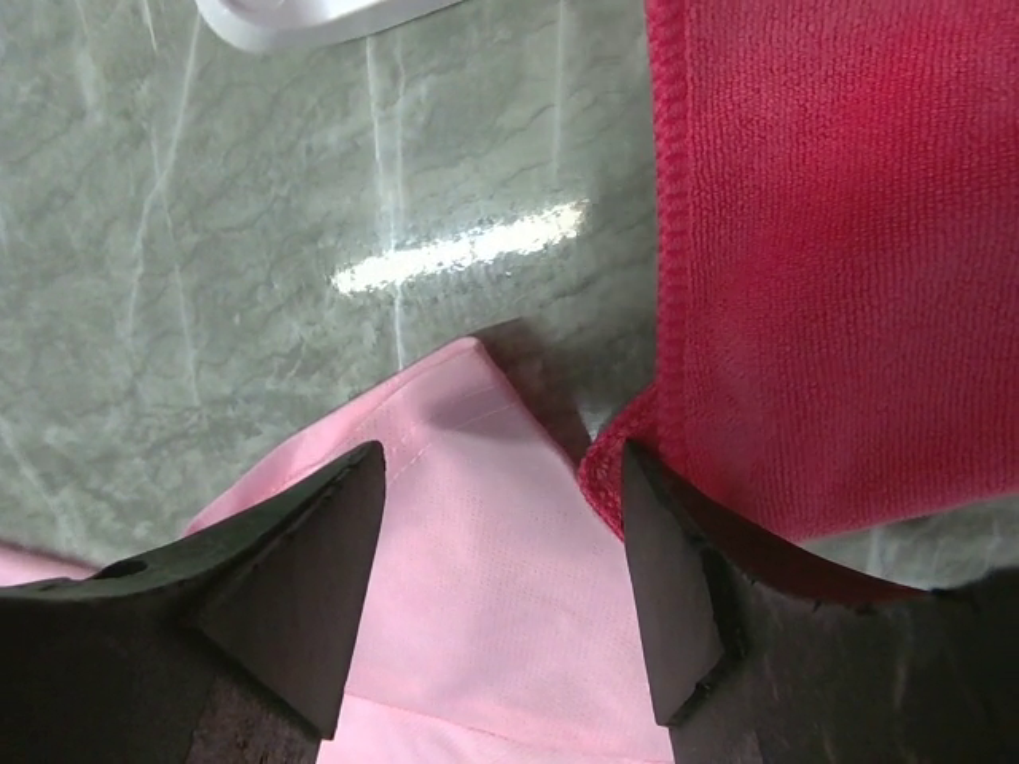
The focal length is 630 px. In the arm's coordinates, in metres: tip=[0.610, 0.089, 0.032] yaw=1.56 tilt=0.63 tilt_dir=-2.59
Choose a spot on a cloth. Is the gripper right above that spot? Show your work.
Cloth: pixel (833, 393)
Going straight down, the gripper lands at: (518, 436)
Error right in the picture ≈ 0.069 m
Error up in the picture ≈ 0.024 m
Picture right, in the arm's axes = (cos(yaw), sin(yaw)) = (cos(1.56), sin(1.56)) = (0.011, 1.000)
Picture up, in the arm's axes = (-sin(yaw), cos(yaw)) = (-1.000, 0.011)
Move = error right × picture right + error up × picture up = 0.069 × (0.011, 1.000) + 0.024 × (-1.000, 0.011) = (-0.023, 0.069) m
Target = tip + move = (0.610, 0.089) + (-0.023, 0.069) = (0.587, 0.158) m
Distance to move = √((-0.023)² + 0.069²) = 0.073 m
Lined up (within 0.02 m)? 0.073 ≥ 0.02, so no
